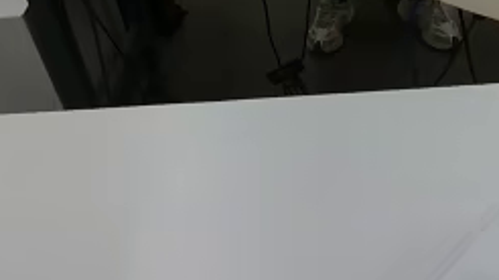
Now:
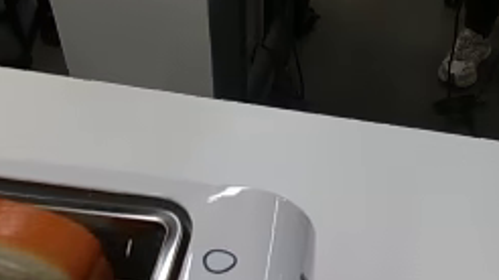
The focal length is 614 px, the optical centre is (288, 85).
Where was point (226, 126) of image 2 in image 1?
out of view
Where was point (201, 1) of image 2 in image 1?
[16, 20]
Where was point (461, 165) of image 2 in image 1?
[174, 128]
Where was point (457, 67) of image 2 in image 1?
[321, 34]
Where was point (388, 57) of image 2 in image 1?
[258, 38]
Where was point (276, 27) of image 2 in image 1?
[135, 30]
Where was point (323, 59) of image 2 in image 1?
[194, 53]
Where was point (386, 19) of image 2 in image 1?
[253, 1]
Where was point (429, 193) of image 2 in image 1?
[137, 162]
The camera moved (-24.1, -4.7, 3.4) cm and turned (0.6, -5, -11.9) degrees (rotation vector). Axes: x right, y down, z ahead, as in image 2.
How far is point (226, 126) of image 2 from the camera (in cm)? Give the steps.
Same point in image 1: out of view, so can't triangulate
Depth by eye ≈ 64.2 cm
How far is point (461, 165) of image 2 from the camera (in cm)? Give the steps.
Same point in image 1: (174, 128)
Lens distortion: small
Without the rotation = (174, 128) rotated by (-0.6, 5, 11.9) degrees = (221, 115)
Shift in x = 221 − 461 = -240 px
Pixels from centre = 221 − 288 = -67 px
Depth = (focal length × move right − pixels from centre × move ahead) / shift = (614 × (-24.1) − (-67) × 3.4) / (-240) = (-14797.4 − (-227.8)) / (-240) = -14569.6 / (-240) = 60.7 cm
